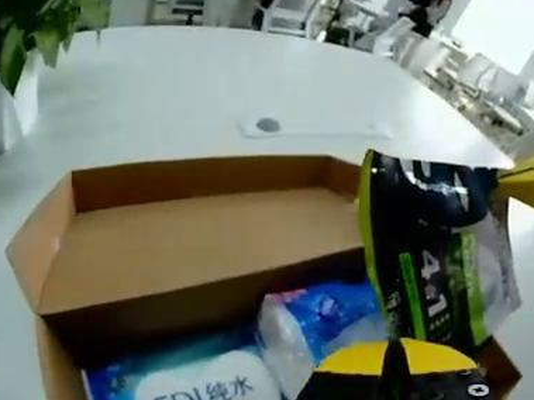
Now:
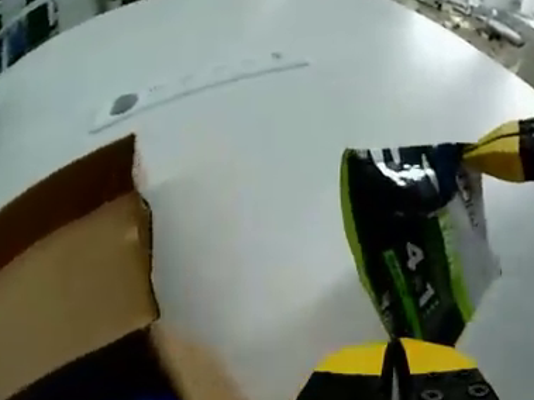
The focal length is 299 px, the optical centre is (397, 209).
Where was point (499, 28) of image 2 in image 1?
[502, 115]
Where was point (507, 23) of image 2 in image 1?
[511, 111]
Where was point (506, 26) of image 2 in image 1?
[509, 113]
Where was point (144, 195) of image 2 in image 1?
[312, 192]
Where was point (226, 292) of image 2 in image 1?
hidden
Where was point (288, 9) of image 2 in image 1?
[362, 85]
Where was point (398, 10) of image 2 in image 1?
[435, 101]
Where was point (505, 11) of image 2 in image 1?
[510, 100]
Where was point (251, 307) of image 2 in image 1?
hidden
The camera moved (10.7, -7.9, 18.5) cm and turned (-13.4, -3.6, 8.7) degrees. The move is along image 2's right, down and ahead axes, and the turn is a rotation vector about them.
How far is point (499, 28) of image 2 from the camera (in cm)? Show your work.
In image 1: (502, 115)
Lens distortion: too large to triangulate
Depth ≈ 284.6 cm
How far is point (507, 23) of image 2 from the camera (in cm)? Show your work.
In image 1: (511, 111)
Lens distortion: too large to triangulate
Depth ≈ 291.0 cm
